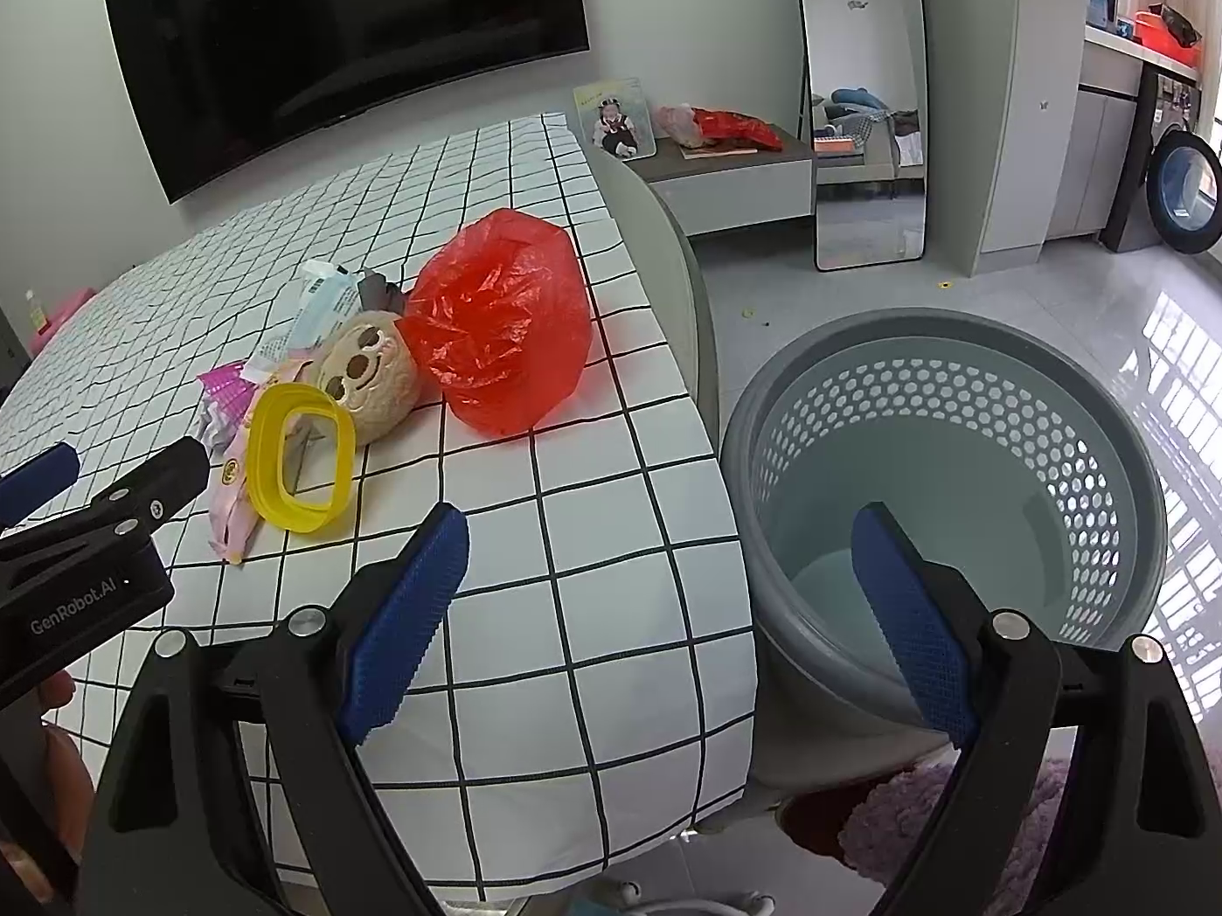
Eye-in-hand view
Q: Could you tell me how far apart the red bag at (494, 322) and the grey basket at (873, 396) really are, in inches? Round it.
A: approx. 10 inches
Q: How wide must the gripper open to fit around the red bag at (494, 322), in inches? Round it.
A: approx. 3 inches
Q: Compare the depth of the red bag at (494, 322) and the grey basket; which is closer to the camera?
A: the red bag
